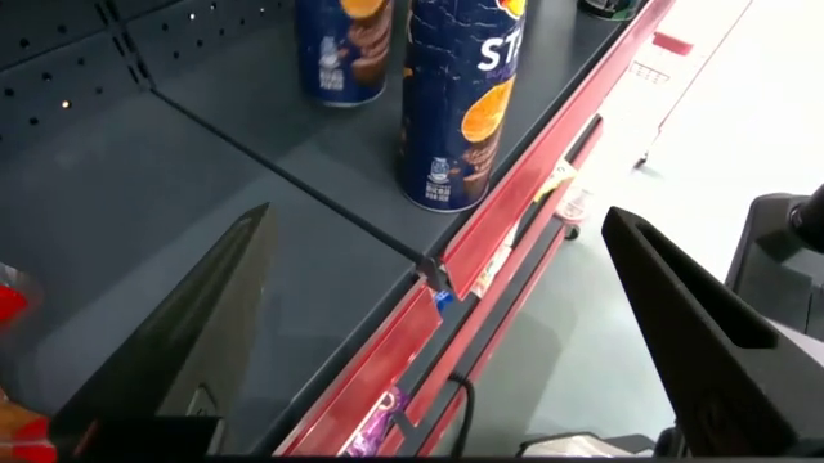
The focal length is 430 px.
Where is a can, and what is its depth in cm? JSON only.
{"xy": [465, 32], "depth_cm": 21.0}
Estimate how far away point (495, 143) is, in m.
0.274
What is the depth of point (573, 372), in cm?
119.9
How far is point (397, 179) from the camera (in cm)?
31.7
